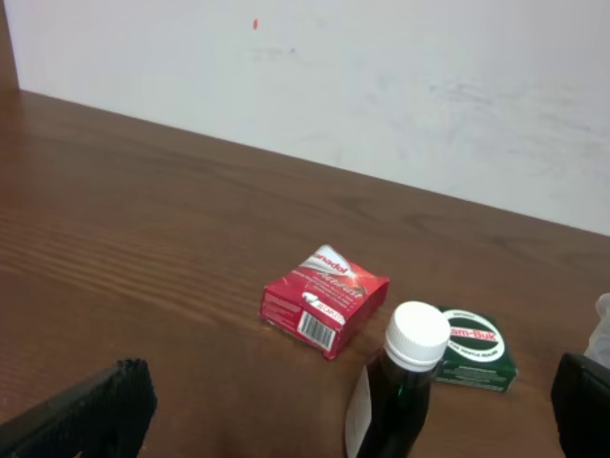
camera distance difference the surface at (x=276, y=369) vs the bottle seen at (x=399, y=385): 4.0 inches.
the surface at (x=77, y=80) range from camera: 25.6 inches.
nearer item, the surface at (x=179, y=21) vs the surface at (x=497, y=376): The surface at (x=497, y=376).
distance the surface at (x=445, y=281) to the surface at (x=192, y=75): 17.3 inches.
